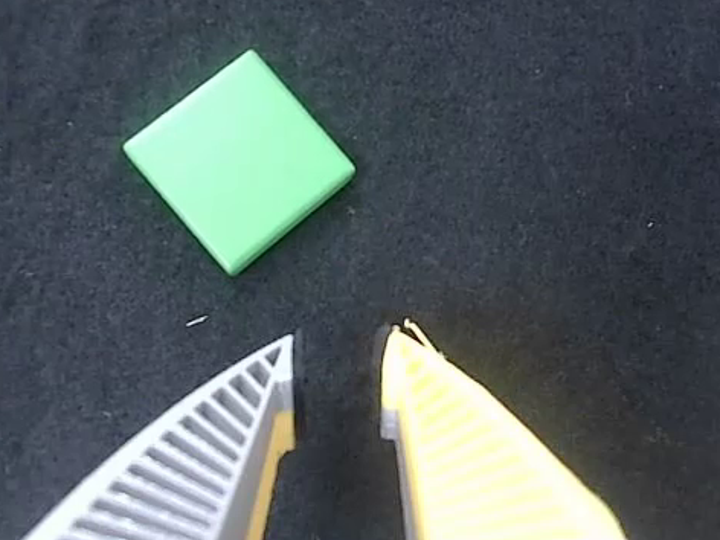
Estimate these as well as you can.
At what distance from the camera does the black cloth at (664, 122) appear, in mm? 159 mm.
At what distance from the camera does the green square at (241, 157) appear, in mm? 139 mm.
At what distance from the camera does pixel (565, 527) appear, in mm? 84 mm.
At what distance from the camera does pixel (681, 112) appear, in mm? 160 mm.
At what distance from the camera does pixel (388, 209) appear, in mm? 150 mm.
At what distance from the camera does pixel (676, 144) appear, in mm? 159 mm.
